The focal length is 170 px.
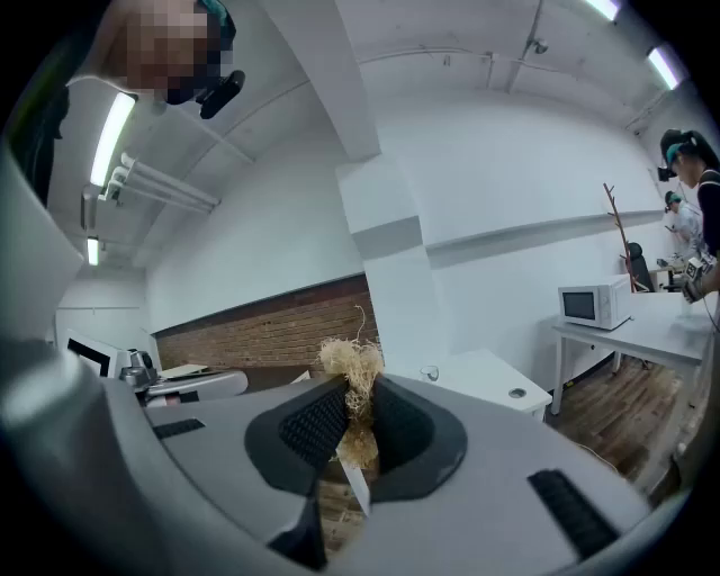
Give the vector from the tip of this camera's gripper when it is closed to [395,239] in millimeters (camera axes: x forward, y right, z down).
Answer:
(885, 208, -357)

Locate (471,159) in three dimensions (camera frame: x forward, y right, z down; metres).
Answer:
(0.963, 0.831, -0.987)

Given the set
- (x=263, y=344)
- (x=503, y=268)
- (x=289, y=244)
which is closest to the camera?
(x=503, y=268)

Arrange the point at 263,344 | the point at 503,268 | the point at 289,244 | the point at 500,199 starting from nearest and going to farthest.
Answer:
the point at 500,199 < the point at 503,268 < the point at 289,244 < the point at 263,344

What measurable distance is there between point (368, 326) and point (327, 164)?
1.43 meters

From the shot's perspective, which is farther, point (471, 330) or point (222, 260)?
point (222, 260)

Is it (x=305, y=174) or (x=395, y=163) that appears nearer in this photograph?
(x=395, y=163)

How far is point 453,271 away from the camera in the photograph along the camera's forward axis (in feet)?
3.73

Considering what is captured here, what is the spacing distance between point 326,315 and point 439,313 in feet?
2.81

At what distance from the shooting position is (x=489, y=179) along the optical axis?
93.2cm

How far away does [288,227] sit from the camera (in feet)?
4.36

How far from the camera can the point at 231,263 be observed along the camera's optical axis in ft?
4.86

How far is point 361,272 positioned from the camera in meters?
1.18

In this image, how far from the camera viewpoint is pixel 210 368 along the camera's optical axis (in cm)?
173.1

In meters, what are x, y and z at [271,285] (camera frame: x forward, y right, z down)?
(1.341, -0.768, -0.035)

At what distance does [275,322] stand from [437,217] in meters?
1.60

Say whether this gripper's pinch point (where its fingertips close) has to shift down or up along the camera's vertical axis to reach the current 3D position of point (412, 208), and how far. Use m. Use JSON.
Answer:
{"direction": "up", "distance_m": 0.513}

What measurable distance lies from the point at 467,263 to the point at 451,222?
0.33 m

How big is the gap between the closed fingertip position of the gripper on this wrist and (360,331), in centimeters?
122.5

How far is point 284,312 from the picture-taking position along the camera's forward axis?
1.46 metres

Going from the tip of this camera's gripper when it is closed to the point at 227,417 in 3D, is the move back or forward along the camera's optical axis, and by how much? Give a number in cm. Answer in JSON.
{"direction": "back", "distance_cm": 6.1}

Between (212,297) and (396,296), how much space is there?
1.97 metres

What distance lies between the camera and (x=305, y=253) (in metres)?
1.28

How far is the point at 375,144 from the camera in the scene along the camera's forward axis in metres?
0.88

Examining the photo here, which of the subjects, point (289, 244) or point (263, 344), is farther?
point (263, 344)

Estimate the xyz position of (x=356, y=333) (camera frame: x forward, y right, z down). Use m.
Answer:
(1.307, -0.048, 0.348)

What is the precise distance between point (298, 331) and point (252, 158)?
2.06m
